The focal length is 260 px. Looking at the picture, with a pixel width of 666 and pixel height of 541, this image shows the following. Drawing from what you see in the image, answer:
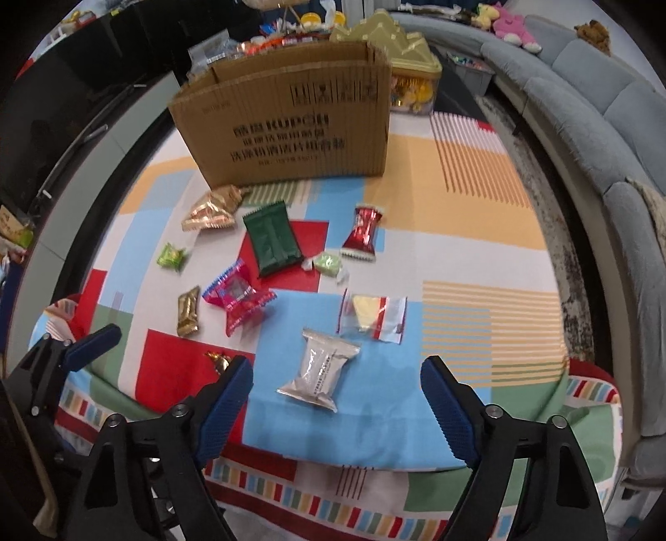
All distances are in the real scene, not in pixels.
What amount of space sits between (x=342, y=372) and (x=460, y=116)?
484mm

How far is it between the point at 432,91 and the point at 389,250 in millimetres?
312

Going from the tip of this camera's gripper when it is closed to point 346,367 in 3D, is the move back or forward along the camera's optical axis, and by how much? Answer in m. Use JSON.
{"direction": "forward", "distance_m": 0.088}

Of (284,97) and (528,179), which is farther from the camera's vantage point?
(528,179)

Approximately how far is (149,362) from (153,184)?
1.059 ft

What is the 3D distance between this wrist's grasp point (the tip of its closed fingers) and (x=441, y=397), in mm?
58

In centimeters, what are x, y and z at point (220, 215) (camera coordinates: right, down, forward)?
(-13.4, -8.2, 26.5)

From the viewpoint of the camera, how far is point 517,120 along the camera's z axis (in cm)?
91.9

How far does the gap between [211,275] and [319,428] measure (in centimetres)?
19.6

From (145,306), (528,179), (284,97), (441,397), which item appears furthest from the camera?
(528,179)

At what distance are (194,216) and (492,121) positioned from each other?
4.920ft

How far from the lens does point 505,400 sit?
0.620ft

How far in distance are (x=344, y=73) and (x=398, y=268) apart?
0.198 m

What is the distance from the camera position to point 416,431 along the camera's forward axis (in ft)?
0.619

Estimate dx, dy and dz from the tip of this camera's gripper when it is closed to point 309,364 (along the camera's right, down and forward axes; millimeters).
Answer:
(-23, 25, 67)

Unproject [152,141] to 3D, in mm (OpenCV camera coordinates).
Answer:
(-1165, -916, 1108)

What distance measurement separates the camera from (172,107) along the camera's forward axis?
17.9 centimetres

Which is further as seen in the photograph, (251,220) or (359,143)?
(251,220)

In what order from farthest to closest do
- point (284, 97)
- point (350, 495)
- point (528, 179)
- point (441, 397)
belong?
point (528, 179)
point (350, 495)
point (284, 97)
point (441, 397)

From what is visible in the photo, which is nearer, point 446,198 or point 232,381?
point 232,381

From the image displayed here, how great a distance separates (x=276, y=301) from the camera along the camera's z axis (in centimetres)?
24.7

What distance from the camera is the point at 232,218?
0.268 metres

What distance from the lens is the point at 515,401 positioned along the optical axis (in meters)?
0.186

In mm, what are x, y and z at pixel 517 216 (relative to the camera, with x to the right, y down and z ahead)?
(239, -93, 270)

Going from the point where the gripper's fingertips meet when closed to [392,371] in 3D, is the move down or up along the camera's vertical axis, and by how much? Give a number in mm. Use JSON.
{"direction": "down", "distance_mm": 37}

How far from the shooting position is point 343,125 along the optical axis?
8.97 inches

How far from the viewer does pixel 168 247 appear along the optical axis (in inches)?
10.85
